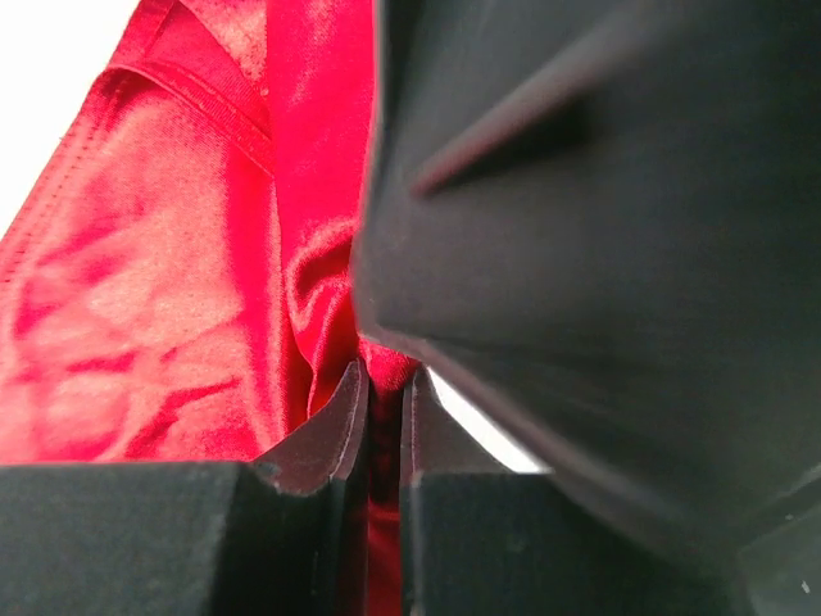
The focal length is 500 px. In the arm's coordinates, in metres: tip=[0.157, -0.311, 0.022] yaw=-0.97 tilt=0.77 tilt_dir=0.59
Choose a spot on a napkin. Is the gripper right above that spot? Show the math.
Napkin: pixel (168, 295)
Going straight down, the gripper lands at: (392, 377)
Error right in the image ~ -0.071 m
Error up in the image ~ 0.023 m
Image right, in the arm's axes = (cos(yaw), sin(yaw)) = (cos(-0.97), sin(-0.97)) = (0.565, -0.825)
Image up, in the arm's axes = (-sin(yaw), cos(yaw)) = (0.825, 0.565)
Move = error right * image right + error up * image up = -0.071 * (0.565, -0.825) + 0.023 * (0.825, 0.565) = (-0.021, 0.072) m
Target = tip + move = (0.157, -0.311) + (-0.021, 0.072) = (0.136, -0.239) m
Distance to move = sqrt((-0.021)**2 + 0.072**2) = 0.075 m
Lined up (within 0.02 m)? 0.075 >= 0.02, so no
